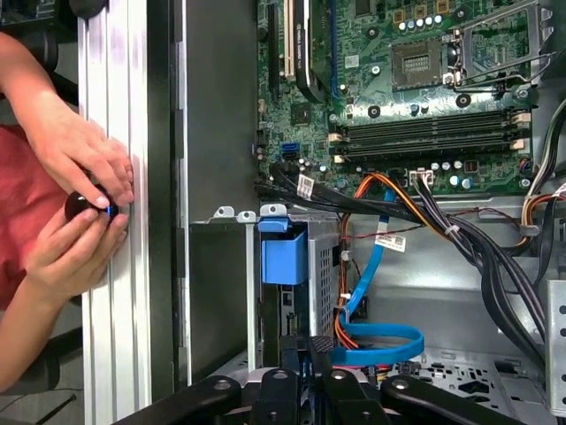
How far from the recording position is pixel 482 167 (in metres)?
0.293

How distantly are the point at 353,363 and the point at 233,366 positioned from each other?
137mm

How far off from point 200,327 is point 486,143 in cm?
27.2

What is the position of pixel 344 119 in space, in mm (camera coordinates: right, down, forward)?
(62, -94, 339)

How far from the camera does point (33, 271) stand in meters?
0.414

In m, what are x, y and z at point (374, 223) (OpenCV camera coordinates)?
(0.091, 0.007, 0.342)

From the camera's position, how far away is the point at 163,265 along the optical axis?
0.733 feet

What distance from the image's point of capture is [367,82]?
0.332m

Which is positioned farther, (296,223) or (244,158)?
(244,158)

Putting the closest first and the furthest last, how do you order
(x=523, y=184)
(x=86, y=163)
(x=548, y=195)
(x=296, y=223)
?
(x=296, y=223), (x=548, y=195), (x=523, y=184), (x=86, y=163)

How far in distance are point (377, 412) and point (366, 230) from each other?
10.37 inches

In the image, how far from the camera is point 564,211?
0.220 meters

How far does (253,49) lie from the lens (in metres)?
0.370

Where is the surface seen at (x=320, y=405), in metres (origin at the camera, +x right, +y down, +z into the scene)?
(0.013, 0.062, 0.115)

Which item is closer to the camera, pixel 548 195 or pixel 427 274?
pixel 548 195

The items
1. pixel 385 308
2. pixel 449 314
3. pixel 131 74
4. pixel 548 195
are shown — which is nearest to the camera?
pixel 548 195

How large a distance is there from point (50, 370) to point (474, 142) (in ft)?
2.402

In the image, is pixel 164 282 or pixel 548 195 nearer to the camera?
pixel 164 282

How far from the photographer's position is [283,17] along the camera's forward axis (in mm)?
357

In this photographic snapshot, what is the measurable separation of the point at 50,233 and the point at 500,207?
0.490 meters

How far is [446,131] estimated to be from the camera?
0.297m

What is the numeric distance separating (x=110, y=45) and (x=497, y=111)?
0.483m

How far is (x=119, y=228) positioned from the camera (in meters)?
0.444
